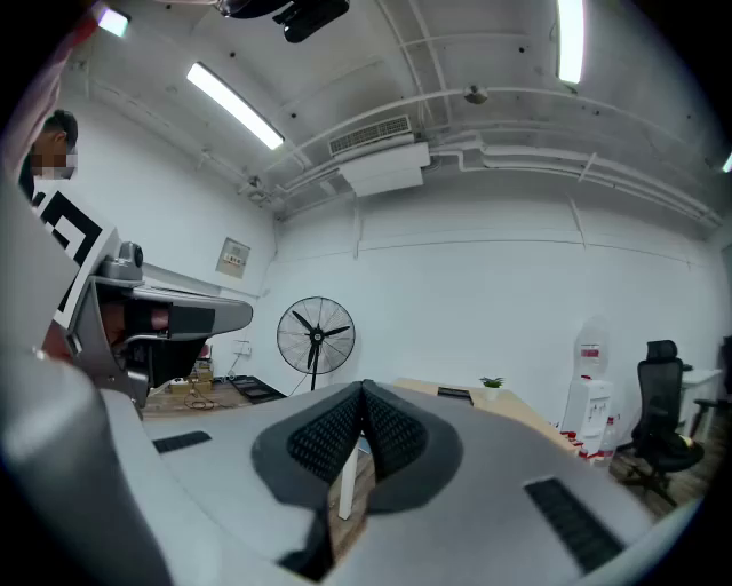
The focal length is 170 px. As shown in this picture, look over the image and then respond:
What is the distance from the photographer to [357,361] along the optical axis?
167.7 centimetres

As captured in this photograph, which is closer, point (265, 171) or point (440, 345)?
point (440, 345)

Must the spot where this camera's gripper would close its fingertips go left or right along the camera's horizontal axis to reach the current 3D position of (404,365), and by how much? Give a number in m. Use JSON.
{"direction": "right", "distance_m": 0.352}

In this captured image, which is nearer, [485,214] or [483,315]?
[483,315]

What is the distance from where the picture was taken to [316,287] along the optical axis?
2.13 meters

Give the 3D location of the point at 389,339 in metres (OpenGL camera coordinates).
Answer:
(0.220, -0.419, -1.600)

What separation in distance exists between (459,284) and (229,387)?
118.50 inches

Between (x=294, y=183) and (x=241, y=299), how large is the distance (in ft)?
6.00

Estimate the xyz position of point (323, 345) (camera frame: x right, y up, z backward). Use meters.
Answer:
(-0.417, -0.481, -1.601)

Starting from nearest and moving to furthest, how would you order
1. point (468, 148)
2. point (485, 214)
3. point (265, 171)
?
point (468, 148)
point (485, 214)
point (265, 171)

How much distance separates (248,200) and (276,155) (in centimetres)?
99.7

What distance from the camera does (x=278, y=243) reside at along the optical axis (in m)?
2.75

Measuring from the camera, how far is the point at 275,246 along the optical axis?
105.96 inches

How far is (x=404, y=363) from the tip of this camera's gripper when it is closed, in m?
1.53

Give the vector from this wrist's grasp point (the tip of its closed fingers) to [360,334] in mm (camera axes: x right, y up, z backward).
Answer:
(-49, -352, -1627)

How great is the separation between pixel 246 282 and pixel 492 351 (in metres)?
3.12

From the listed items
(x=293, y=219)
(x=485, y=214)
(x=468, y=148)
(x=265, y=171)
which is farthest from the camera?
(x=293, y=219)

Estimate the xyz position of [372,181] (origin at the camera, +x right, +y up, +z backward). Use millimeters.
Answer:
(67, 1273, -1722)

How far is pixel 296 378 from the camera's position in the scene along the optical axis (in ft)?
6.28

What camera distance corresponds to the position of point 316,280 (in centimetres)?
215.4

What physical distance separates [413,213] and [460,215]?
20.44 inches

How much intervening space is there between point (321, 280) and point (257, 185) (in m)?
1.52

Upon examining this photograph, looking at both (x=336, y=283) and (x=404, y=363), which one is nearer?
(x=404, y=363)

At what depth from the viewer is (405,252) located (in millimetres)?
1753

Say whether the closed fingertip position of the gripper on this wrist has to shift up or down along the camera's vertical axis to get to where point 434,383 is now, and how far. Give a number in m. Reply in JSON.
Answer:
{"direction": "down", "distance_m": 0.688}

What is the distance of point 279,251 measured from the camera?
267.9 centimetres

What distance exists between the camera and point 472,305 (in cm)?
136.1
